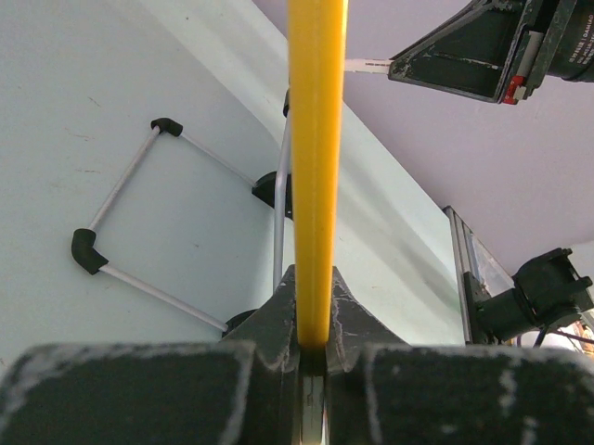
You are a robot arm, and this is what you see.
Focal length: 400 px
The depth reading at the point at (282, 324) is 9 centimetres.
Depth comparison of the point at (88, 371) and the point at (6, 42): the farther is the point at (6, 42).
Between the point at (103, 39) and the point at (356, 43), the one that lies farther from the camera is the point at (356, 43).
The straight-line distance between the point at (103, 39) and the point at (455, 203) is 69 centimetres.
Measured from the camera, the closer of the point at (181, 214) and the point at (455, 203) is the point at (181, 214).
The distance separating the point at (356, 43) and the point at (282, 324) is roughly 70 centimetres.
